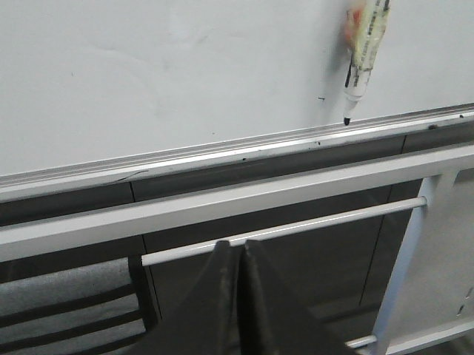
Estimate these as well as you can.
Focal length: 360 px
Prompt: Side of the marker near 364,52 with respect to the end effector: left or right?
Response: right

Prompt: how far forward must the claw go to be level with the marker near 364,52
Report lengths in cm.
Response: 15.0

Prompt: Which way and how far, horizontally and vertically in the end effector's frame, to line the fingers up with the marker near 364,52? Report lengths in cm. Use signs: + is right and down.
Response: (8.5, -5.5)

